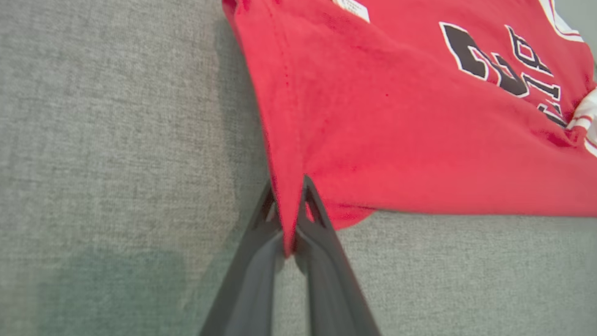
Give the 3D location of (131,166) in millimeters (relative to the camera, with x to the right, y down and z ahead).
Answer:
(-55, 0, 93)

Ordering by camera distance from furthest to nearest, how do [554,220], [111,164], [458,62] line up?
[554,220]
[458,62]
[111,164]

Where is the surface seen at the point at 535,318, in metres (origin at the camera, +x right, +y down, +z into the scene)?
(0.153, 0.097, 0.194)

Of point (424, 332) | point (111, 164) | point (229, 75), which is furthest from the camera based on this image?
point (424, 332)

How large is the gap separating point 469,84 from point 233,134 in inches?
5.46

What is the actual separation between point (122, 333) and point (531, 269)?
9.16 inches

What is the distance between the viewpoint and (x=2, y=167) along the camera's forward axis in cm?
7.7

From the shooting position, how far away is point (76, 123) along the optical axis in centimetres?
8.8

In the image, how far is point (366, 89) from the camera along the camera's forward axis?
13.7cm

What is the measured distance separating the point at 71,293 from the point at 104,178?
3.5 cm

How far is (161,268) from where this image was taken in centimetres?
9.3

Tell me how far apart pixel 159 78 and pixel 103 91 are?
0.02 meters

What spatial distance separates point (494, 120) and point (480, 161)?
28mm

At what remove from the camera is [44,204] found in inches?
3.16

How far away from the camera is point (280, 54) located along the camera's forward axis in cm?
11.0

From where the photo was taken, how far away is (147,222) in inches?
3.67

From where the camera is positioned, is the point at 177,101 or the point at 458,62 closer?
the point at 177,101

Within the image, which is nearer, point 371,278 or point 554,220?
point 371,278

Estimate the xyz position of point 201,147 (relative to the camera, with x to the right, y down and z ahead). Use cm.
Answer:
(-3.5, -0.8, 10.6)

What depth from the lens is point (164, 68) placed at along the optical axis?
0.343 feet

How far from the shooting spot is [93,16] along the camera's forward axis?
96 millimetres

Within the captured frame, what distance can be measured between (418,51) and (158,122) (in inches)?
5.02
